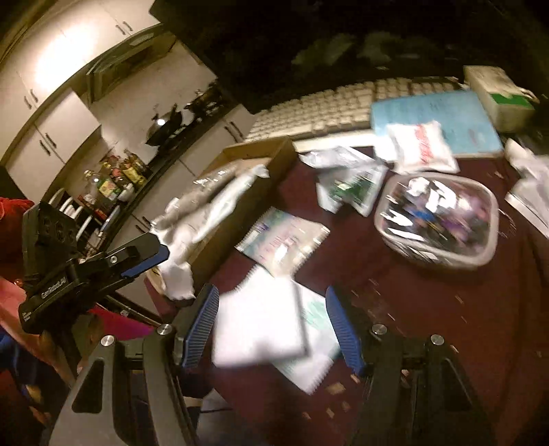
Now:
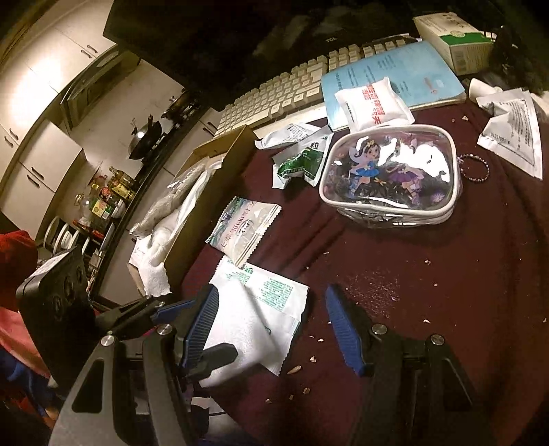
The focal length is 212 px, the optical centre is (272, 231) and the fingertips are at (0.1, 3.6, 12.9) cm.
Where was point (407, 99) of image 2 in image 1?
[452, 146]
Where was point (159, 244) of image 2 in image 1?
[183, 241]
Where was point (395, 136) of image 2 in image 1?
[445, 184]
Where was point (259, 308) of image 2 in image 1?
[300, 328]
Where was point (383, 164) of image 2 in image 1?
[435, 209]
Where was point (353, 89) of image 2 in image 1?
[405, 126]
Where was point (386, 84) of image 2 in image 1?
[436, 129]
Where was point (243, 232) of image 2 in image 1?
[289, 249]
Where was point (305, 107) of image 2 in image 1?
[349, 130]
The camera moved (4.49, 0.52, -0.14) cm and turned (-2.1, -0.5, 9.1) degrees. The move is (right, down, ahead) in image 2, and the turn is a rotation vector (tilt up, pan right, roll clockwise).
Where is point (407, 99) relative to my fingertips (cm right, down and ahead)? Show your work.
Same point in image 1: (452, 146)
Lens distortion: too large to triangulate
Depth: about 15.1 cm
Right of the camera: about 13.7 cm
Down from the camera: about -13.5 cm
Offset = (right, down, depth) - fingertips = (13.7, -13.5, 15.1) - (0.1, 3.6, 12.9) = (13.6, -17.1, 2.2) cm
Would the fingertips close on that exact spot? no
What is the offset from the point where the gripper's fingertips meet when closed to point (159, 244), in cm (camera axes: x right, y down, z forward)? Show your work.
Same point in image 1: (183, 241)
Lens distortion: too large to triangulate
Depth: about 26.3 cm
Right of the camera: about -15.5 cm
Down from the camera: about 1.7 cm
Offset = (right, down, depth) - fingertips = (-15.5, 1.7, 26.3) - (0.1, 3.6, 12.9) = (-15.6, -1.9, 13.4) cm
Would the fingertips close on that exact spot? no
